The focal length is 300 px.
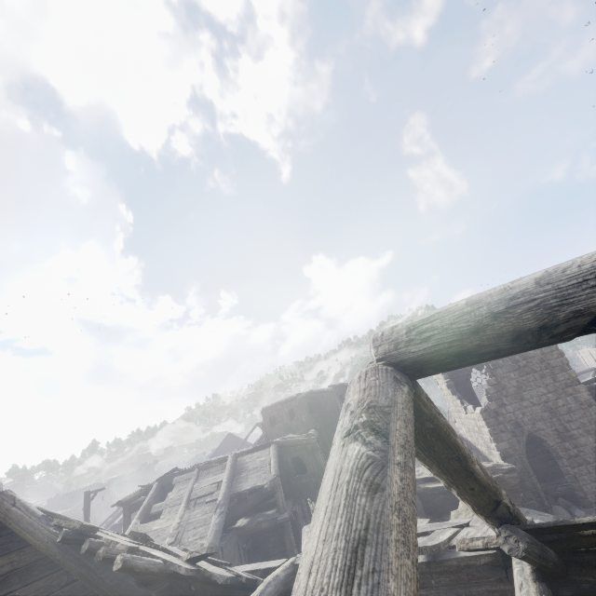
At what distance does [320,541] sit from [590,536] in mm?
4612

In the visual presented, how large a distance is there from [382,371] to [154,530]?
55.5 feet

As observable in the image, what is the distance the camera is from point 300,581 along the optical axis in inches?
44.8

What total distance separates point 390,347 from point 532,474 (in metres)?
20.7

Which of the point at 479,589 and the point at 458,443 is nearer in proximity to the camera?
the point at 458,443

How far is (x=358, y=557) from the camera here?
109 centimetres

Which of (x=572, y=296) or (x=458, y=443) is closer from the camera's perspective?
(x=572, y=296)

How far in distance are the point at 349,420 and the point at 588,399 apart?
22.7 m

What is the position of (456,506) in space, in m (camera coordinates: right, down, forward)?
(8.13, 10.66, 15.27)

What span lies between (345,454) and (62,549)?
7.90 metres

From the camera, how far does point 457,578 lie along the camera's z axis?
16.6 ft

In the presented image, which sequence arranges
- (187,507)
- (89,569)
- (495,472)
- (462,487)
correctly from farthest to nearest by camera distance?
(495,472) > (187,507) > (89,569) > (462,487)

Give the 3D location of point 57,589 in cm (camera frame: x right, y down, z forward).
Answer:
(-542, 655, 671)

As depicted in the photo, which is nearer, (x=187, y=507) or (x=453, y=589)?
(x=453, y=589)

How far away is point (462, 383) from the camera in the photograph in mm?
23359

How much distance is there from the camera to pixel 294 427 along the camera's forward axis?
26453 mm

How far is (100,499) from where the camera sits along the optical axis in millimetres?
71375

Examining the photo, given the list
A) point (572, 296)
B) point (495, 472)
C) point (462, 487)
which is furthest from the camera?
point (495, 472)

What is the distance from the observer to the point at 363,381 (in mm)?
2084

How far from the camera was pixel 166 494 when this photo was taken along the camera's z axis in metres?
17.4

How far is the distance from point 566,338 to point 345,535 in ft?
5.30

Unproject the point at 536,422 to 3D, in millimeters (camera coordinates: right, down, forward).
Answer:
(13639, 7099, 17016)

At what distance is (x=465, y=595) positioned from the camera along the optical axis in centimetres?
494
